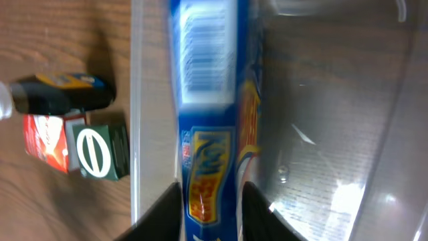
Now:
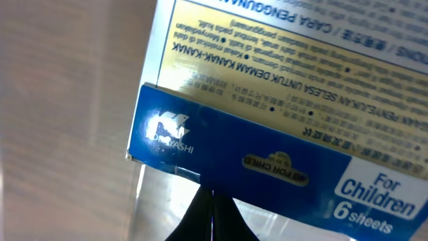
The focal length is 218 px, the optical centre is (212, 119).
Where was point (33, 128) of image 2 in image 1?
[162, 188]
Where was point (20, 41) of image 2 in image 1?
[156, 148]
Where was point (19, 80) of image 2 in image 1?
[156, 165]
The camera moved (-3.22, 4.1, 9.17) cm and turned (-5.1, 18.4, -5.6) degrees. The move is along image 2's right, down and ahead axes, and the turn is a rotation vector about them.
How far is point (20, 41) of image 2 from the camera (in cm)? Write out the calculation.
In image 1: (156, 148)
Lens distortion: small
Without the rotation = (156, 148) rotated by (5.1, -18.4, 5.6) degrees = (70, 121)
Shift in y = 121 - 41 = 80 px
Pixels from centre = 121 - 119 = 2 px
Depth = (focal length * move down - pixels from centre * move ahead) / shift = (218 * 4.1 - 2 * 9.17) / 80 = (893.8 - 18.34) / 80 = 875.46 / 80 = 10.9 cm
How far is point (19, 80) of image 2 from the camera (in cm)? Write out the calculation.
In image 1: (156, 165)
Lens distortion: small
Without the rotation = (156, 165) rotated by (5.1, -18.4, 5.6) degrees = (69, 140)
Shift in y = 140 - 80 = 60 px
Pixels from centre = 140 - 119 = 21 px
Depth = (focal length * move down - pixels from centre * move ahead) / shift = (218 * 4.1 - 21 * 9.17) / 60 = (893.8 - 192.57) / 60 = 701.23 / 60 = 11.7 cm
